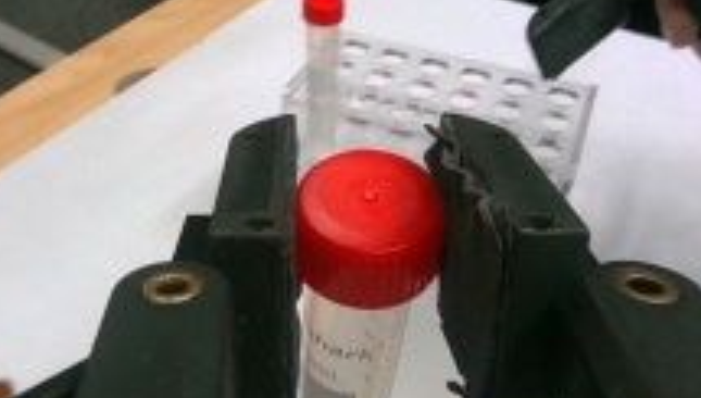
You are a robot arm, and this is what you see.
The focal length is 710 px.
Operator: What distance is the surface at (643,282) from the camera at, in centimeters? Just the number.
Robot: 7.4
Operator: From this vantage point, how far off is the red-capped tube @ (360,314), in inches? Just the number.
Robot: 3.7
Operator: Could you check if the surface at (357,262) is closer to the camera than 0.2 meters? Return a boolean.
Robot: true
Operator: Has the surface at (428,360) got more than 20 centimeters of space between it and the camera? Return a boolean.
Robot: true
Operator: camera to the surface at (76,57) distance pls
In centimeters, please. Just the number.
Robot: 56.5
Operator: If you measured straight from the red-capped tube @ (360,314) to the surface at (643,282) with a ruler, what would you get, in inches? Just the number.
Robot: 1.4
